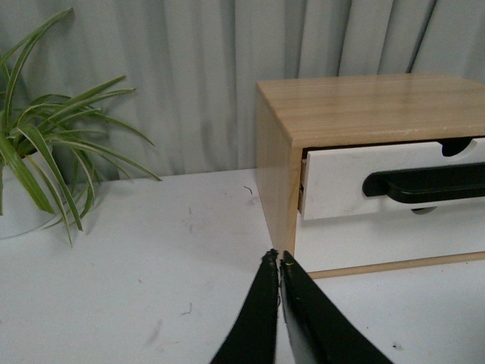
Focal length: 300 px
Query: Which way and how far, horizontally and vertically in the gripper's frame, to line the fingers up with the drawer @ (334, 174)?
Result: 8.4 cm right; 7.1 cm down
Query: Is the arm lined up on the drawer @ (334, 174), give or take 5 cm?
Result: no
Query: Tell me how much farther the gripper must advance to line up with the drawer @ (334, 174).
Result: 19.0 cm
